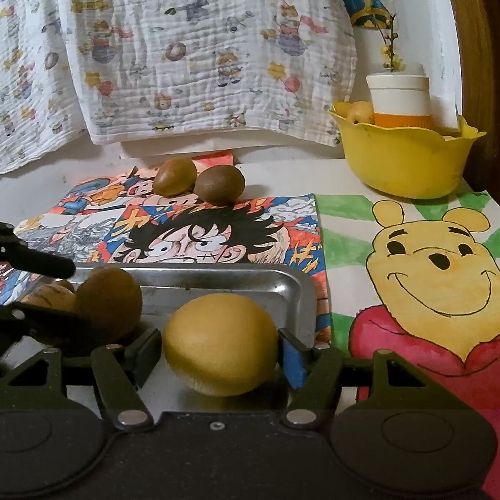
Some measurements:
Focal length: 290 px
A mislabeled point sits on the Winnie-the-Pooh drawing although it was supposed to mark the round yellow-green fruit at pixel <219, 340>. Is the mistake an offset to the left or right?
=> Right
If paint floods the photo upward from the bottom, does the small yellow fruit at pixel <360, 112> stay clear of it longer than the Winnie-the-Pooh drawing?
=> Yes
If fog creeps into the image from the bottom edge, which of the small yellow fruit at pixel <360, 112> or the round yellow-green fruit at pixel <219, 340> is swallowed first?
=> The round yellow-green fruit
Would the Winnie-the-Pooh drawing need a longer hook than the small yellow fruit at pixel <360, 112> to pull it in to the camera?
=> No
When painting this scene from back to front, would the Winnie-the-Pooh drawing be painted before the small yellow fruit at pixel <360, 112>?
=> No
If x increases rightward in the image, is the image x of the round yellow-green fruit at pixel <219, 340> minus the image x of the small yellow fruit at pixel <360, 112> negative or positive?
=> Negative
